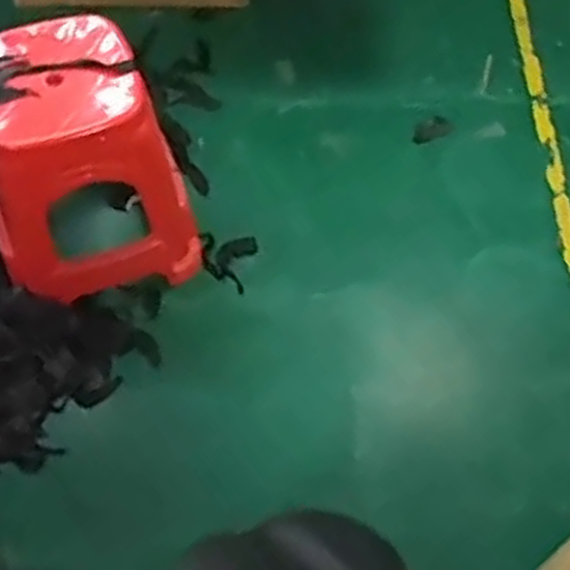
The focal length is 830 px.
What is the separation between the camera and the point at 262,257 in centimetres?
181.9

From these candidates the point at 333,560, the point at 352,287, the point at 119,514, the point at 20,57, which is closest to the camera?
the point at 333,560

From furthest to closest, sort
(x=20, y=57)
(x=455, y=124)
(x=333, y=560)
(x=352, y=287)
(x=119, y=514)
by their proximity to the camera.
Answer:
(x=455, y=124) > (x=352, y=287) > (x=119, y=514) > (x=20, y=57) > (x=333, y=560)

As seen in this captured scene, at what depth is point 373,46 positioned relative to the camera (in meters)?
2.145

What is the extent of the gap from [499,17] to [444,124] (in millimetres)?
479

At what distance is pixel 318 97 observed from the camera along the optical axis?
2.048 metres

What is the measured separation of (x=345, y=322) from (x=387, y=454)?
29.1cm

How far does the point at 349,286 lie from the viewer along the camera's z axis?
5.942ft

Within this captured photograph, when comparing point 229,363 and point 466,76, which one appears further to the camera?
point 466,76

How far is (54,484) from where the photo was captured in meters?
1.587

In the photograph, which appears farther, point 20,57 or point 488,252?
point 488,252

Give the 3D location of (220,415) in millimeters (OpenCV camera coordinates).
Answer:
(-125, 253, 1654)

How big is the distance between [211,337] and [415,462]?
0.479m

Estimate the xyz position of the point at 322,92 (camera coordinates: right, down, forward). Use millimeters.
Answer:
(95, -488, 2063)

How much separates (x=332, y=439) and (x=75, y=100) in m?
0.806

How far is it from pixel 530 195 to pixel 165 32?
98.4 centimetres

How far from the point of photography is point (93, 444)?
5.302ft

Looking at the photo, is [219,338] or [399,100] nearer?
[219,338]

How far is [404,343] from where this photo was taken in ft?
5.753

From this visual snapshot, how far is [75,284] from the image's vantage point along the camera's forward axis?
1.618m

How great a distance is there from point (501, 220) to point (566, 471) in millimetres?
580

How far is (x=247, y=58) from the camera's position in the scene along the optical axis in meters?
2.082

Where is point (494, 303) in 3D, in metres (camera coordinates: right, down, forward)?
(0.465, 0.041, 1.812)
